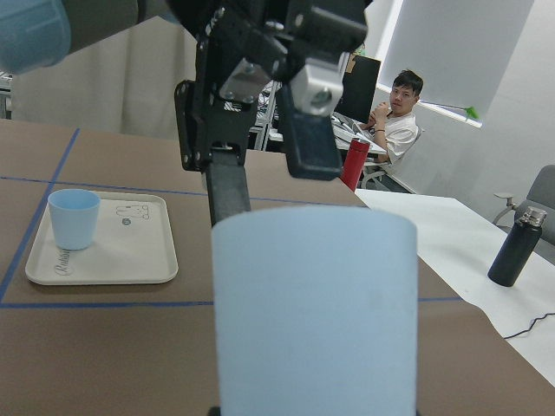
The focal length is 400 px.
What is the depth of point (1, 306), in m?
0.531
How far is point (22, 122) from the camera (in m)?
1.142
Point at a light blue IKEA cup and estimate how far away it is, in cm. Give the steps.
Position in the image: (74, 207)
Opposite edges: (74, 189), (74, 250)
Size in the image = 250 - 189 = 61 px
True size ≈ 10.5 cm
Depth = focal length * true size / size in the image = 400 * 10.5 / 61 = 68.9 cm
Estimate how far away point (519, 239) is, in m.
1.072
